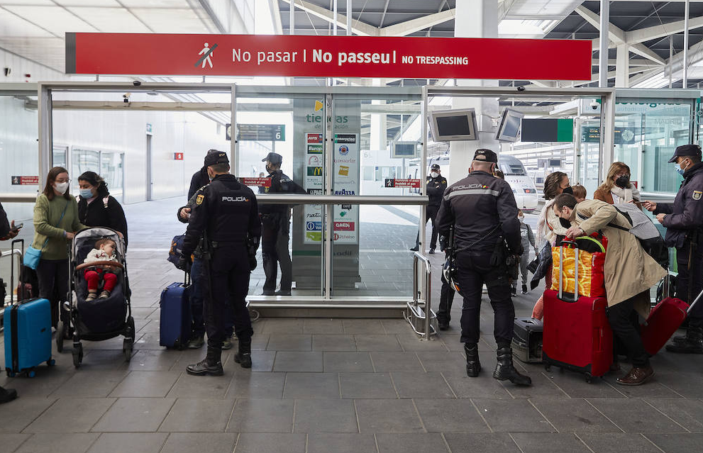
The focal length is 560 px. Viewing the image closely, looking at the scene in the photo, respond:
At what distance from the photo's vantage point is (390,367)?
5.16 meters

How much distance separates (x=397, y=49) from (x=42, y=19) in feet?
32.1

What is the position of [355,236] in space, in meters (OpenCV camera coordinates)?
(0.04, 0.12, 7.26)

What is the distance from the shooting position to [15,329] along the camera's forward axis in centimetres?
462

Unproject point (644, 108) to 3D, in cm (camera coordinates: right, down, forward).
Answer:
(392, -158, 753)

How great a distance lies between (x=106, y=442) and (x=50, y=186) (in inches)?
118

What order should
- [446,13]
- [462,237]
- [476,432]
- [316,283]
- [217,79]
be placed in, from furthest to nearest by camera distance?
[446,13], [217,79], [316,283], [462,237], [476,432]

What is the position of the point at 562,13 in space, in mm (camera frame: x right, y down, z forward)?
(6560, -6616, 17276)

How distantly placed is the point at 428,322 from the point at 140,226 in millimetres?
13899

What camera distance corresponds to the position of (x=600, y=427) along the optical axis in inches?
157

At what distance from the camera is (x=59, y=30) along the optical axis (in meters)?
13.1

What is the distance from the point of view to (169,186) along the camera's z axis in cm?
3321

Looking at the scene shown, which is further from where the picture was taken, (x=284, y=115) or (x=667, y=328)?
(x=284, y=115)

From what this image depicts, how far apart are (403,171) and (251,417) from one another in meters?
3.66

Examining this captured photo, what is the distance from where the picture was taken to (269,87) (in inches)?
266

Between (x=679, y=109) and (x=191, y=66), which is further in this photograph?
(x=679, y=109)

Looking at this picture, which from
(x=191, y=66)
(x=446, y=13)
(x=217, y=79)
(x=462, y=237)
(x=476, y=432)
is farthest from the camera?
(x=446, y=13)

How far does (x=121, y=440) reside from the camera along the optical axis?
12.0 ft

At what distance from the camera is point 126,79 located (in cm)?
1335

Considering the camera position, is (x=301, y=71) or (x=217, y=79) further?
(x=217, y=79)

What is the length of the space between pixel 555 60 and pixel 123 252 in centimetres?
502

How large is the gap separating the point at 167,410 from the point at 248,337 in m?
1.12

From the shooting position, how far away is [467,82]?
54.1ft
